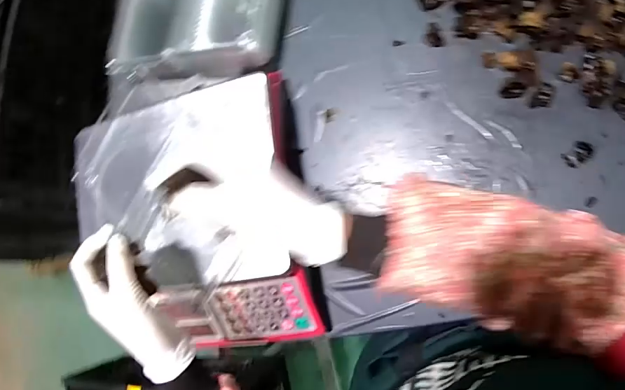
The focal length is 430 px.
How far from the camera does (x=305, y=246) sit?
0.303m

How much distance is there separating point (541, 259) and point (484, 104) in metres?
0.285

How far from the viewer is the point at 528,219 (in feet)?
0.931

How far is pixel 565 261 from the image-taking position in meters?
0.259

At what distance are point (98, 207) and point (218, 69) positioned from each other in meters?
0.239

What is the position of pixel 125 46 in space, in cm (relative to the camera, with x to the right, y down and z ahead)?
(-29.4, -21.5, 57.9)

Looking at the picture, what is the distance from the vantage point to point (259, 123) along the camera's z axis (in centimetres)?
44.8

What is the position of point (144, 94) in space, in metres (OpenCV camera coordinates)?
(-0.210, -0.119, 0.489)

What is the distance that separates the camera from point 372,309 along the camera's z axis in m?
0.513

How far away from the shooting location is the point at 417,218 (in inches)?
11.16

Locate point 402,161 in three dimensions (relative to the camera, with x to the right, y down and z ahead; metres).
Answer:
(0.110, -0.042, 0.517)

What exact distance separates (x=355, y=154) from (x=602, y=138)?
0.321m

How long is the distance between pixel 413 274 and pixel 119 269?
238 millimetres

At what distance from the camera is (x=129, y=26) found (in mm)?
583

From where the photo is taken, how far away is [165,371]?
334 millimetres

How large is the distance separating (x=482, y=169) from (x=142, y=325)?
40.9 centimetres

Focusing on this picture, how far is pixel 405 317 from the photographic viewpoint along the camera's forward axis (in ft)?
1.663
